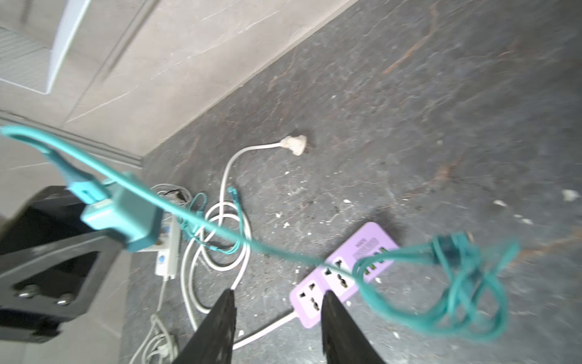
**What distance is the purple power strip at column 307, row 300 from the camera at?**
~11.0 in

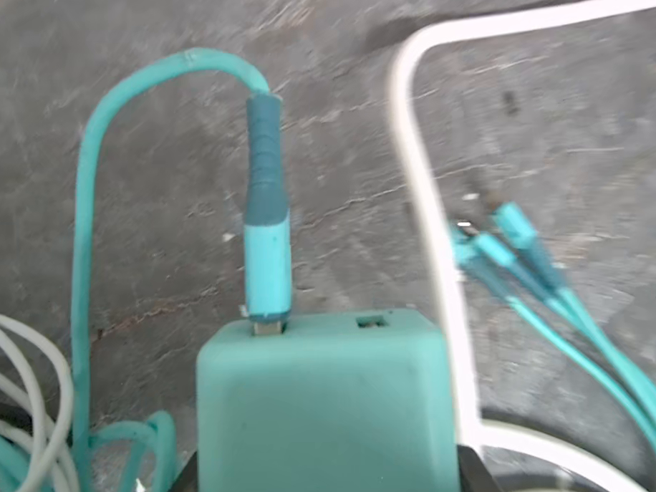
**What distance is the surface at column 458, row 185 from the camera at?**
~6.6 in

